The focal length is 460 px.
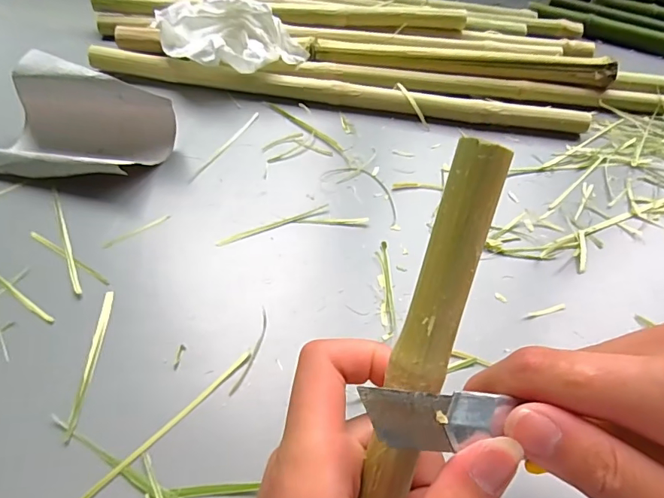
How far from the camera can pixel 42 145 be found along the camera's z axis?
0.378 m

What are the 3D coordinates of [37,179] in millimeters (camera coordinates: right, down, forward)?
(-212, -50, 347)

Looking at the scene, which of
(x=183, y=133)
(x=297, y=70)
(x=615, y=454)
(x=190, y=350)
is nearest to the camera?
(x=615, y=454)

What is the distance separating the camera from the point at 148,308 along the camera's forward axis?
0.927 ft

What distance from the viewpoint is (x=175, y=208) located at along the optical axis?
0.341 meters

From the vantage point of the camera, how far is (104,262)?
0.999 ft

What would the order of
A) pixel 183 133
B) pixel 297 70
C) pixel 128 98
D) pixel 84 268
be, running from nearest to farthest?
pixel 84 268 < pixel 128 98 < pixel 183 133 < pixel 297 70

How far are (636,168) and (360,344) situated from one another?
0.352 m

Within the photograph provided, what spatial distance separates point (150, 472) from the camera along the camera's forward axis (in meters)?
0.223

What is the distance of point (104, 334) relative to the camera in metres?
0.271

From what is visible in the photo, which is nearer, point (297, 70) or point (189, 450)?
point (189, 450)

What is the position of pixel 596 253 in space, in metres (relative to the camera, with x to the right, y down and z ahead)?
(0.195, 0.003, 0.326)

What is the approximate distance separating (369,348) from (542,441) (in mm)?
66

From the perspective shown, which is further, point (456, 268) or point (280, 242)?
point (280, 242)

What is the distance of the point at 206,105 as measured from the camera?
0.422 meters

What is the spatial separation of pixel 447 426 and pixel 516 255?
0.678 feet

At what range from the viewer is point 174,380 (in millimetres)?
253

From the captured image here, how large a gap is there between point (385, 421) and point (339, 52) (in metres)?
0.395

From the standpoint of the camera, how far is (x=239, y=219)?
0.333 metres

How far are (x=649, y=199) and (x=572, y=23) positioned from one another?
284 mm

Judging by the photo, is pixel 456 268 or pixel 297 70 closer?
pixel 456 268

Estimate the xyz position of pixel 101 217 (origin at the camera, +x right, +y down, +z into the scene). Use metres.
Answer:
(-0.160, -0.022, 0.332)

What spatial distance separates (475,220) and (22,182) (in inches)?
13.43
